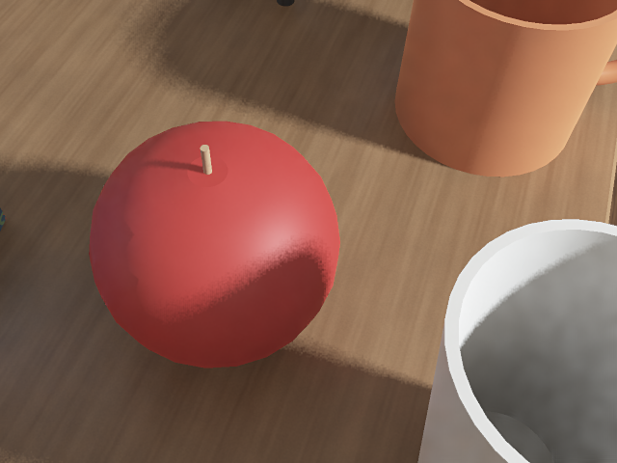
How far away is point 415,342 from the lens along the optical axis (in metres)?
0.257

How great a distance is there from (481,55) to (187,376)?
6.21 inches

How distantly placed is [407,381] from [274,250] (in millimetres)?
82

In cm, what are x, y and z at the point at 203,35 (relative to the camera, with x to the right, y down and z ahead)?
(-5.3, -9.9, 35.0)

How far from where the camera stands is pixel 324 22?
35.8 cm

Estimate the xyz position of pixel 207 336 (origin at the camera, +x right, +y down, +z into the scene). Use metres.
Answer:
(-0.029, 0.031, 0.203)

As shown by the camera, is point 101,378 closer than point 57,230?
Yes

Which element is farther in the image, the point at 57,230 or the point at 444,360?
the point at 57,230

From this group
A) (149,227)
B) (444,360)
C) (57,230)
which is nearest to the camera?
(444,360)

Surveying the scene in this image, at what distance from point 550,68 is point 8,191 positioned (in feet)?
0.725

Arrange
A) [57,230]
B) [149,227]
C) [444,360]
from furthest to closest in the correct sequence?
[57,230] > [149,227] > [444,360]

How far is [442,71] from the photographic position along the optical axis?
0.273m

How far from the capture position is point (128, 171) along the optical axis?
0.210 meters

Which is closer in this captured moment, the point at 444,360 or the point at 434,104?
the point at 444,360

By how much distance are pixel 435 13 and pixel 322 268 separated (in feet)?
0.369

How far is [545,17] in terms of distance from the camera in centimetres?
31.9

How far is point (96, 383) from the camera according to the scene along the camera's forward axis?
24.4 centimetres

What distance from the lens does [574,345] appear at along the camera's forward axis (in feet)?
0.655

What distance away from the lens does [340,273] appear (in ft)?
0.896

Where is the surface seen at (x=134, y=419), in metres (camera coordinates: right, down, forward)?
(-0.059, 0.064, 0.237)

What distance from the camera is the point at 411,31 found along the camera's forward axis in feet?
0.940

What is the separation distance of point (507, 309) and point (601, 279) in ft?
0.083

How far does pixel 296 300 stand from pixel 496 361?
6.4 centimetres
